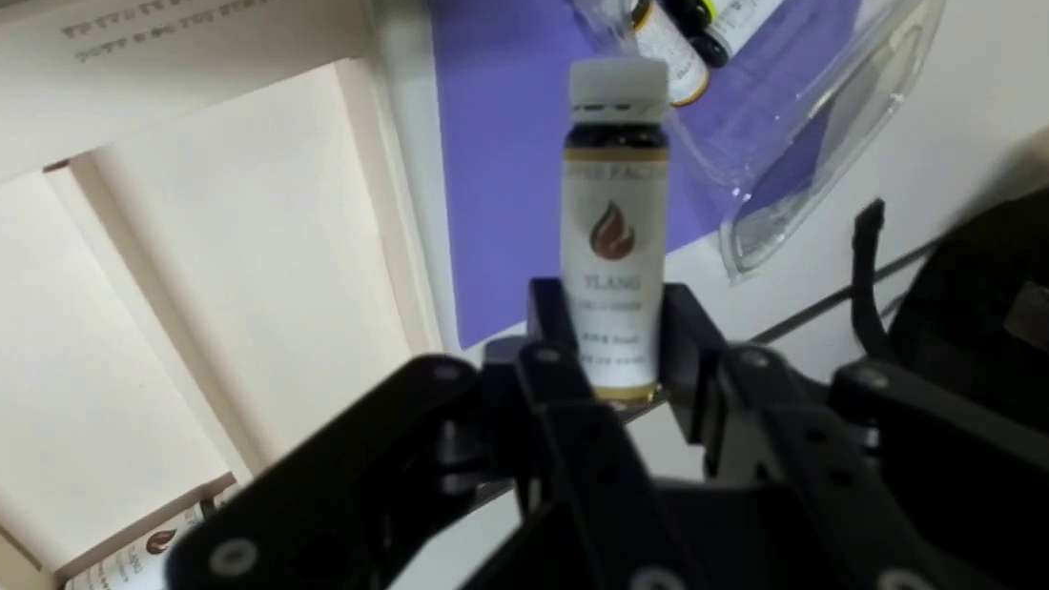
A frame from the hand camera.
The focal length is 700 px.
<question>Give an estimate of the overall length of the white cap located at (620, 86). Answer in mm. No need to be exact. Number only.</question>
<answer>21</answer>
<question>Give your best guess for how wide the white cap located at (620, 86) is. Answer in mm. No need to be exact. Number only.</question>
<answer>14</answer>
